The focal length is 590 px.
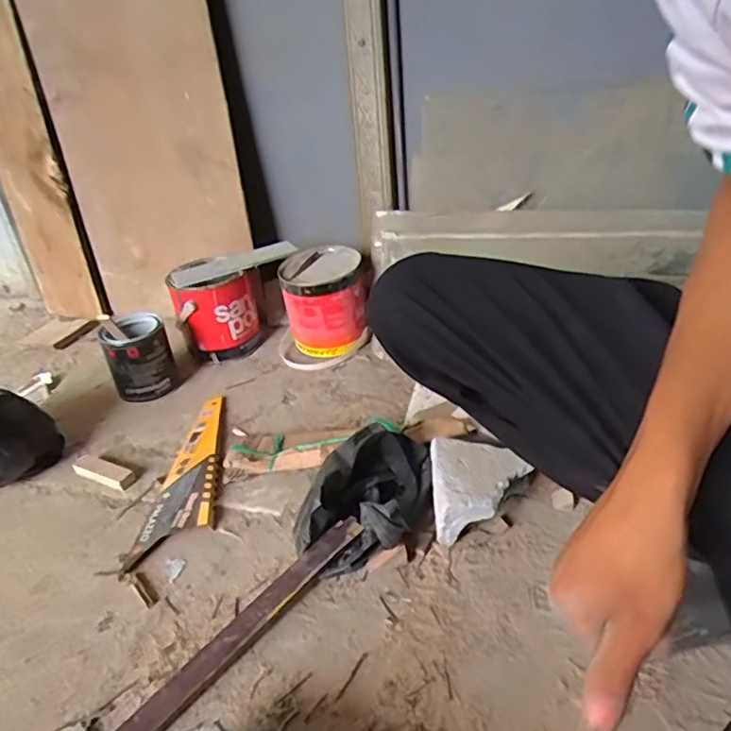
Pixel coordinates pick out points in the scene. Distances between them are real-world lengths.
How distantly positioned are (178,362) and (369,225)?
1.459 feet

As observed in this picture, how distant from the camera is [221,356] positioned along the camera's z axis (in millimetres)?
1120

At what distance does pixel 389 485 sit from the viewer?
2.513 ft

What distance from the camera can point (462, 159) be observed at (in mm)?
1094

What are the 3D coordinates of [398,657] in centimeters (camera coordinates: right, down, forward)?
(3.3, 29.7, 59.5)

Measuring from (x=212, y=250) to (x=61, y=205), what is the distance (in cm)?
33.8

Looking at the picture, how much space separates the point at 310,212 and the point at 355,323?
1.518 ft

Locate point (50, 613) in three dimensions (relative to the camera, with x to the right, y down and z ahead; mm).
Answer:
(-361, 284, 672)

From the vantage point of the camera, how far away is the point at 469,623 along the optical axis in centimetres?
62.4

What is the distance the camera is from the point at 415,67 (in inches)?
41.67

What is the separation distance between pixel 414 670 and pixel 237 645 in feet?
0.593

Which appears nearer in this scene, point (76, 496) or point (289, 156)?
point (76, 496)

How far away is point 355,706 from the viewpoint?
22.09 inches

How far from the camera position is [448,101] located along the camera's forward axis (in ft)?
3.514

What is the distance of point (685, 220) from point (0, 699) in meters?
1.104

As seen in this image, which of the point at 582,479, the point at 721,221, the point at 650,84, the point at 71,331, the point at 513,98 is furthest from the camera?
the point at 71,331

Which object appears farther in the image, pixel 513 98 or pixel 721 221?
pixel 513 98

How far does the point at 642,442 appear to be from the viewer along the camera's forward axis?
0.349 meters

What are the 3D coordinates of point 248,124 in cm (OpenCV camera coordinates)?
(-24.4, -50.4, 122.5)

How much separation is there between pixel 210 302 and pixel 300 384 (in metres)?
0.223

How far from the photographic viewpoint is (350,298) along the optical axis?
1.048 meters

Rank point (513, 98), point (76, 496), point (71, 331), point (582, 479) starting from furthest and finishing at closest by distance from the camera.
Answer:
1. point (71, 331)
2. point (513, 98)
3. point (76, 496)
4. point (582, 479)

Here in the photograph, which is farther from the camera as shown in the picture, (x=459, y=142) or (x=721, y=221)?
(x=459, y=142)
